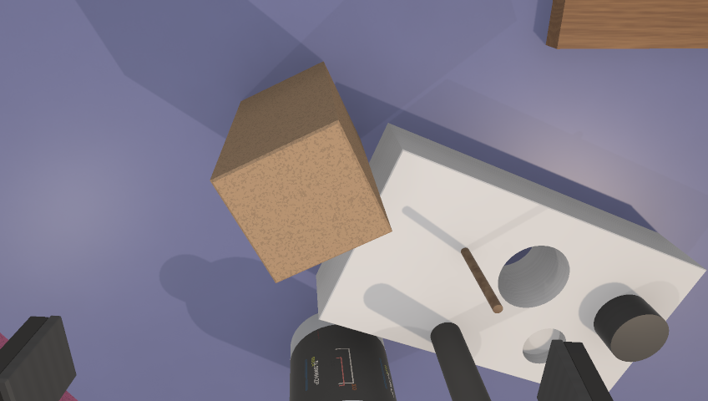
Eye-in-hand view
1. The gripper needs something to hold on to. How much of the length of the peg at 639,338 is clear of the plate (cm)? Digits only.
1.8
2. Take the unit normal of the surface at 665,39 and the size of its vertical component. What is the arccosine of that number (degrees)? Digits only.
0
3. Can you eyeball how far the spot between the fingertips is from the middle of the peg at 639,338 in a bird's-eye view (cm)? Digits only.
20.2
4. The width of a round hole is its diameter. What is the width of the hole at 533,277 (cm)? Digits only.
3.9
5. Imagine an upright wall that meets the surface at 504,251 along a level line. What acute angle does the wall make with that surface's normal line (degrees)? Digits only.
0
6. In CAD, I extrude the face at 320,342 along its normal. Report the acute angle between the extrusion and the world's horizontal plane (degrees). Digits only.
0
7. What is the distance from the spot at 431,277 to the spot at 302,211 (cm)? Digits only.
11.4
